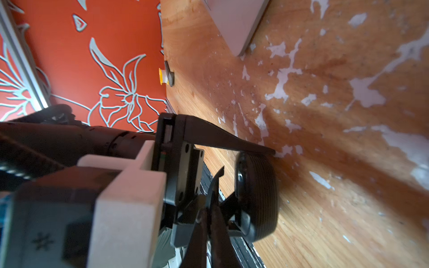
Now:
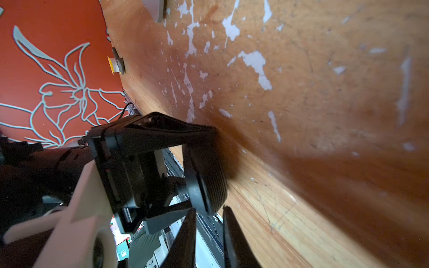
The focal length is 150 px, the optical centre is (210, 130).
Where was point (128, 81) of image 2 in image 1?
[174, 94]
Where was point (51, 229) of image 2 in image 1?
moved
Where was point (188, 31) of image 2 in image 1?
[279, 74]
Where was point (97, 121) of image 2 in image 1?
[139, 124]
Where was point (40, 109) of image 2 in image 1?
[97, 108]
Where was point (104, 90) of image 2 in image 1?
[149, 97]
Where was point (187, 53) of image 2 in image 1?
[269, 95]
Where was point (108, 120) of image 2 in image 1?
[148, 124]
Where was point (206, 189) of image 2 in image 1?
moved
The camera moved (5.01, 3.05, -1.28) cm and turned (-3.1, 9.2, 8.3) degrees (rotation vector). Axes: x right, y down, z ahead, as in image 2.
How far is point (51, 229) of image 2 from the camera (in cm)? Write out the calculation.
Same point in image 1: it moved, so can't triangulate
Depth by eye ≈ 7.5 cm
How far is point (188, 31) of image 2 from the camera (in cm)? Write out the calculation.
Same point in image 1: (279, 74)
Lens distortion: small, but non-square pixels can throw off triangulation
Depth by eye ≈ 14.0 cm
